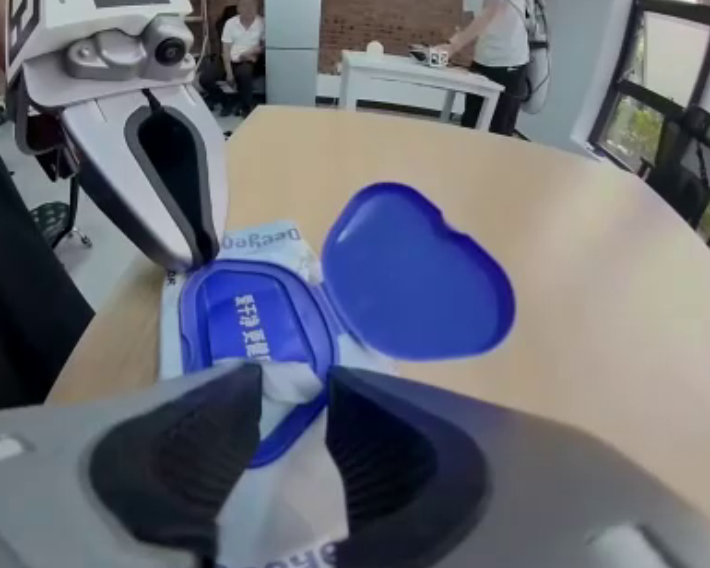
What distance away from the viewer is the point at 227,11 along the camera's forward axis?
6.503 ft

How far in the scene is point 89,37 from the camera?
0.058 m

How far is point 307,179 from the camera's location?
0.308 metres

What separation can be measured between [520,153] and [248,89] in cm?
294.9

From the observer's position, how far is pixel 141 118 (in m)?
0.100

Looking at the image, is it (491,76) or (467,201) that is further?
(491,76)

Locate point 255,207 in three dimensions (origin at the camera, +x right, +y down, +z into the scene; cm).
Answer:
(-10.0, -7.7, 26.1)

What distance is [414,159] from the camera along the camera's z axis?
38.2 cm

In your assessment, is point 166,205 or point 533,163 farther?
point 533,163

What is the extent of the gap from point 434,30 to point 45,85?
393.8cm

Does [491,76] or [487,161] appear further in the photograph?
[491,76]

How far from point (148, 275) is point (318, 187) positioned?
20.2 cm

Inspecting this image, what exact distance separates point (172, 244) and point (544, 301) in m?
0.295

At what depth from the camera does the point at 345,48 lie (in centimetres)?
263.5

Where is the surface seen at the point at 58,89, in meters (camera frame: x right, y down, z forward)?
(-0.133, -0.084, 0.060)

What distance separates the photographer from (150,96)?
10.5cm

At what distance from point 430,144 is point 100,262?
160.1 cm

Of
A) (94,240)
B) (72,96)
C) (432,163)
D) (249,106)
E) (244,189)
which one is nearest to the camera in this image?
(72,96)

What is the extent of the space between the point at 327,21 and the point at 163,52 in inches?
144.55

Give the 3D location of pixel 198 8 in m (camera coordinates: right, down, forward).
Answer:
(-1.695, -3.200, 1.888)

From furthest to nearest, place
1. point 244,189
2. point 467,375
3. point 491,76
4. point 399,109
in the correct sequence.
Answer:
point 399,109 → point 491,76 → point 244,189 → point 467,375

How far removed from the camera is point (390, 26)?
2453mm

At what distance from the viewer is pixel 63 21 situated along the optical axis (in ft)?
0.128
